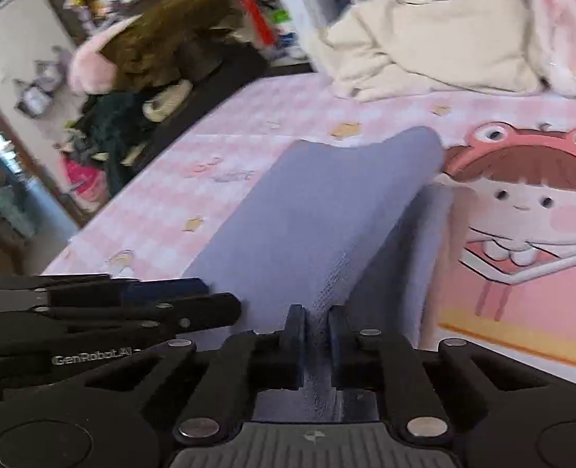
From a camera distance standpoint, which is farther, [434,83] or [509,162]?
[434,83]

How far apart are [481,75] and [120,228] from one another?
1.644 ft

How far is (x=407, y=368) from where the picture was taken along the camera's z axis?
7.7 cm

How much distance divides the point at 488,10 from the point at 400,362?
0.437 m

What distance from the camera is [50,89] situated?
6.939 feet

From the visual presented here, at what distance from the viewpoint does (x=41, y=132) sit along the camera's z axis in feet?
7.142

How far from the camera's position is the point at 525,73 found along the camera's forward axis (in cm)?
32.4

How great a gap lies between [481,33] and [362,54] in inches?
6.62

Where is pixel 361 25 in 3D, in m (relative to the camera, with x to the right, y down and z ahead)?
(0.096, -0.279, 0.461)

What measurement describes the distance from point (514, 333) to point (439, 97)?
29.9cm

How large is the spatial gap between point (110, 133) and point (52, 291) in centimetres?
59.5

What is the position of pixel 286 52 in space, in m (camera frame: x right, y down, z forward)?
(-0.007, -0.383, 0.760)

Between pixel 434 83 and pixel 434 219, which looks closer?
pixel 434 219

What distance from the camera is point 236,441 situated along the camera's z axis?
0.055m

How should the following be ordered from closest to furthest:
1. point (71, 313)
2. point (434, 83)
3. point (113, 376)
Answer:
point (113, 376) → point (71, 313) → point (434, 83)

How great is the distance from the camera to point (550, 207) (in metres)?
0.233

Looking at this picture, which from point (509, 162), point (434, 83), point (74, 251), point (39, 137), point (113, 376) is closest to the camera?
point (113, 376)

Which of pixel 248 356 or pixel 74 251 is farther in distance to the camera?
pixel 74 251

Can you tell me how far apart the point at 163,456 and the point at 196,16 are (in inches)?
30.75

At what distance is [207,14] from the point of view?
0.677 metres

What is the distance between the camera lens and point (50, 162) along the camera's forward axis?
226.8 cm

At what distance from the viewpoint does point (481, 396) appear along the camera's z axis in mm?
61

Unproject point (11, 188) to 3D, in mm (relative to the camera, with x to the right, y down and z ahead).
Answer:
(-2760, -421, 3128)
